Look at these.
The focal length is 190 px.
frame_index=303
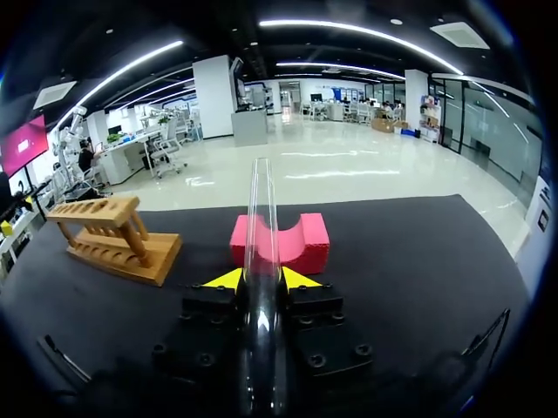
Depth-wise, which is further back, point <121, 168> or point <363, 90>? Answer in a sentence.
Point <363, 90>, it's more distant.
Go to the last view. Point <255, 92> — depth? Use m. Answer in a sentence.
It's 4.83 m away.
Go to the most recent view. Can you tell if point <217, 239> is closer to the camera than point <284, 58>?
Yes
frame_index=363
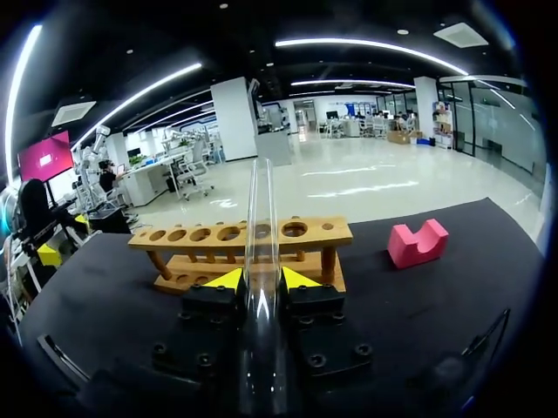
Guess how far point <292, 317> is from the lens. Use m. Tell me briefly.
Roughly 0.07 m.
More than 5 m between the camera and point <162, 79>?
No
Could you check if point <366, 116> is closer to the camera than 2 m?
No
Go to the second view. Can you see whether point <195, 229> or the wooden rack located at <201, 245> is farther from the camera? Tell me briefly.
point <195, 229>
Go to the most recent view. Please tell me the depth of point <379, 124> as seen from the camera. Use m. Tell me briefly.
Close to 4.94 m.
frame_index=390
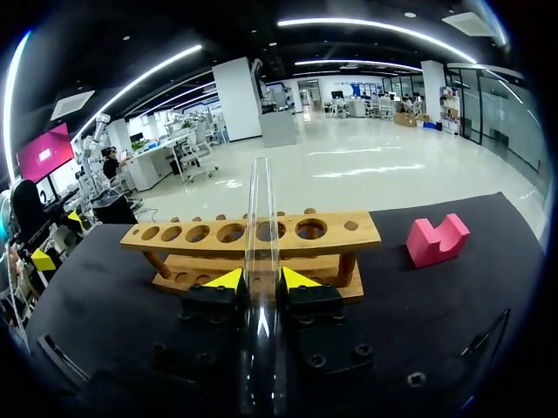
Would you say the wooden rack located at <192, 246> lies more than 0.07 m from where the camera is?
Yes
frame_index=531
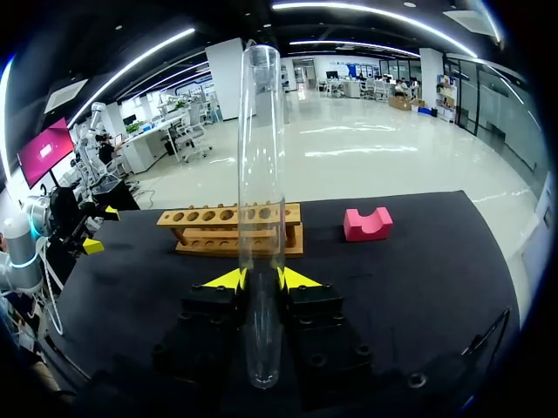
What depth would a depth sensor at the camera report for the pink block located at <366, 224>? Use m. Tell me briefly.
0.28 m or so.
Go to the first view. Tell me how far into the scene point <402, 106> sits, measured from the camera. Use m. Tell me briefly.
4.22 m from the camera.
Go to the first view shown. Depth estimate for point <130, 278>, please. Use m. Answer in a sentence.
It's 0.15 m away.
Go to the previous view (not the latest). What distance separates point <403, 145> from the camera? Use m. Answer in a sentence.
It's 2.74 m away.
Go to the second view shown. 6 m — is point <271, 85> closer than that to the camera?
Yes
